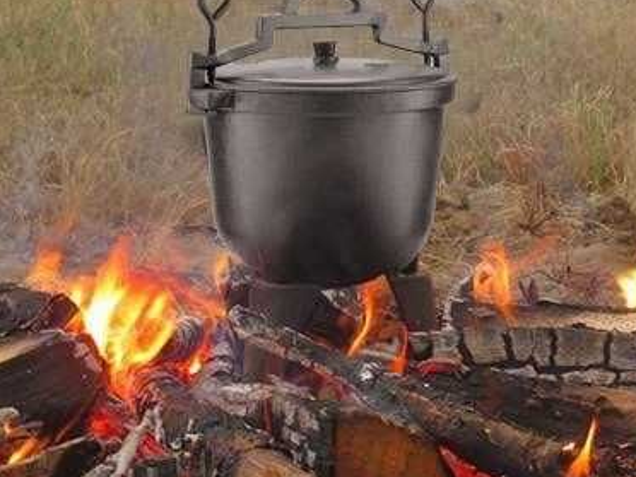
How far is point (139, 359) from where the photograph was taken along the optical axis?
3056mm

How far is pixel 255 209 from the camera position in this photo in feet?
9.31

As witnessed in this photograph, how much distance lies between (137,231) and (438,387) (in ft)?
7.26

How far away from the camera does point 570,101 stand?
581 cm

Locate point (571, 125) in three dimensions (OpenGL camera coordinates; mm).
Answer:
(1115, 496, -5470)

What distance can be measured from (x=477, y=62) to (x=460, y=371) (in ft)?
15.1

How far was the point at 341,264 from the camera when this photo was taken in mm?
2888

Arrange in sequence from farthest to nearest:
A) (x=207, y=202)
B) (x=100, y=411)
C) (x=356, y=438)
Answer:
(x=207, y=202), (x=100, y=411), (x=356, y=438)

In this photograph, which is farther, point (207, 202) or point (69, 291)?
point (207, 202)

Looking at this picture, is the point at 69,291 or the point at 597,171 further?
the point at 597,171

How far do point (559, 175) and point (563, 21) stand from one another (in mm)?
2899

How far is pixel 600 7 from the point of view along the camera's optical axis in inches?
323

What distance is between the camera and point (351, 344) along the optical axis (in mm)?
3157

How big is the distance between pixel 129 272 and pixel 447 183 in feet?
7.14

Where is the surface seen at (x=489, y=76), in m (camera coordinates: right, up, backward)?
(0.95, 0.89, -6.84)

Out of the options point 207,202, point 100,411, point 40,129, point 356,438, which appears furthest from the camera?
point 40,129

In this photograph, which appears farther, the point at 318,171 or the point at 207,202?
the point at 207,202

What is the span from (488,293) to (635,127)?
2.21 meters

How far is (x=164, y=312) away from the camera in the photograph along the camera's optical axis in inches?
127

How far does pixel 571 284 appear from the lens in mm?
3832

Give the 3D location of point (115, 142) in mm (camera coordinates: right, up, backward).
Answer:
(-877, 415, -5383)

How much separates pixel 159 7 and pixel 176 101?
2.95m

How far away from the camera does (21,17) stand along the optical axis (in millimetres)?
8476
